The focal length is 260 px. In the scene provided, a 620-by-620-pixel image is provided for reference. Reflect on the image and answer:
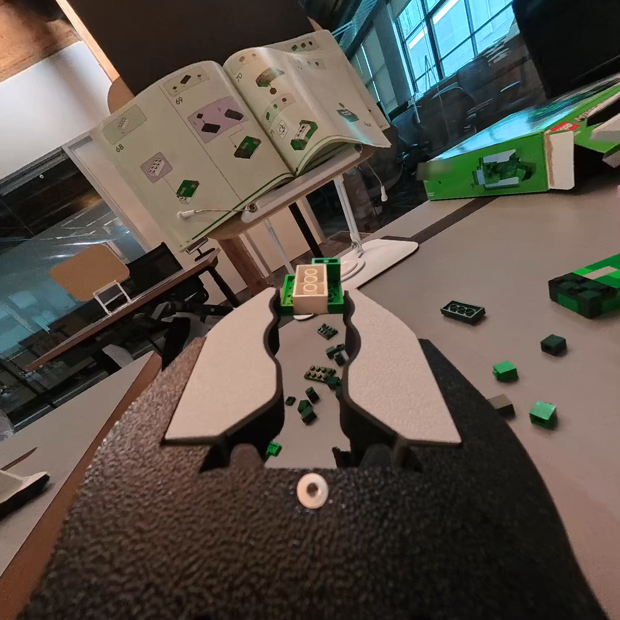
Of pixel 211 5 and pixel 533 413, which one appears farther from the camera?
pixel 211 5

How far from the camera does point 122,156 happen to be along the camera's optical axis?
1.060 ft

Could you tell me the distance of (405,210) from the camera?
2951mm

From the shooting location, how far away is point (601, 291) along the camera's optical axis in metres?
0.166

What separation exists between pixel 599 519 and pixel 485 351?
4.09 inches

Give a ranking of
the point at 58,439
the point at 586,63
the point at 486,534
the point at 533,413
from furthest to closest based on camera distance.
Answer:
the point at 586,63
the point at 58,439
the point at 533,413
the point at 486,534

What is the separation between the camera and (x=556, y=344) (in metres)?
0.160

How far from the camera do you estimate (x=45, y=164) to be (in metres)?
3.014

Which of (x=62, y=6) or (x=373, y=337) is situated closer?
(x=373, y=337)

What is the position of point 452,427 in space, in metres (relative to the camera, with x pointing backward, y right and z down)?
(-0.065, 0.036, 0.029)

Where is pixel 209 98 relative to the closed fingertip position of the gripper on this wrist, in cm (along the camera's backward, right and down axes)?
(-18.3, -12.7, -25.7)

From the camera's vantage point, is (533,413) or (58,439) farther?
(58,439)

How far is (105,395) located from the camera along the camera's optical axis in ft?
1.476

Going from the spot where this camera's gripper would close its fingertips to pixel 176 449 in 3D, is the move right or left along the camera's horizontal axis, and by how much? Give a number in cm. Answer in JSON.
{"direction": "left", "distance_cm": 3.2}

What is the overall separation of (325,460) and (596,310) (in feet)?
0.672

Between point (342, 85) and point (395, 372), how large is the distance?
0.482 metres

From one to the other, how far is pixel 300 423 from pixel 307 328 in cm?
15.4

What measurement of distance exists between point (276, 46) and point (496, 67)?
12.751ft

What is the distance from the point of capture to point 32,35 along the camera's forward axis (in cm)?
251.7

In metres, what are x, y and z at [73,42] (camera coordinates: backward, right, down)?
(-2.648, -2.405, -2.724)

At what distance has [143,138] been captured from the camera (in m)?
0.321

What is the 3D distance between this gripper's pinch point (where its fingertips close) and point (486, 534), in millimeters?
114

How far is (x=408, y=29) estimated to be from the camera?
4.463 metres

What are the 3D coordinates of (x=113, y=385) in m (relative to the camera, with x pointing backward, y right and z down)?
(-0.474, -0.359, 0.138)

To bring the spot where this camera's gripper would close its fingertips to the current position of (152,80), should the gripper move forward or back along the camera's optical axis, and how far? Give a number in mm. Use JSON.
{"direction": "forward", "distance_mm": 185}

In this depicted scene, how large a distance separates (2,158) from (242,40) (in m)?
4.200

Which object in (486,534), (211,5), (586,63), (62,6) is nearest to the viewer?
(486,534)
